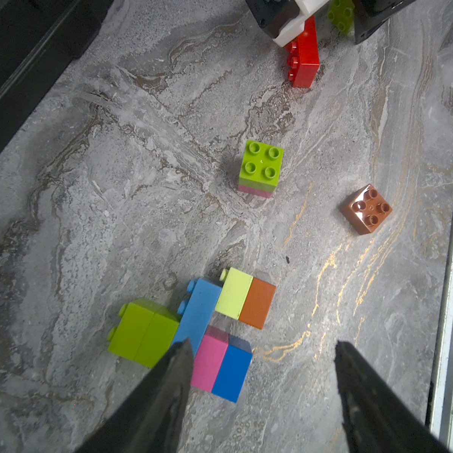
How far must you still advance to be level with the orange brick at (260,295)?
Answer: In the gripper's forward direction, the gap from the tips to the orange brick at (260,295) measures 82 mm.
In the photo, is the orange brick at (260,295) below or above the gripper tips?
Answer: The orange brick at (260,295) appears above the gripper tips in the photo.
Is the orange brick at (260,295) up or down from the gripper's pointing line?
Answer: For pointing at the orange brick at (260,295), the required vertical shift in the tool frame is down.
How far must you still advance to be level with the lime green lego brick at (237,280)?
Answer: In the gripper's forward direction, the gap from the tips to the lime green lego brick at (237,280) measures 86 mm.
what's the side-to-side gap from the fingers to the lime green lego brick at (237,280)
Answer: The TCP must translate sideways to align with the lime green lego brick at (237,280), by 20 mm to the left.
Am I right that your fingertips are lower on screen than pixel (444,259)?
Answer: Yes.
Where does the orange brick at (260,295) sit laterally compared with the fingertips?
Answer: Centering the tool tip on the orange brick at (260,295) calls for a sideways translation of 3 mm to the left.
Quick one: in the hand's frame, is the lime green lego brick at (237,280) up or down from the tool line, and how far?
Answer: For the arm to point straight at the lime green lego brick at (237,280), its up/down shift in the tool frame is 39 mm down.
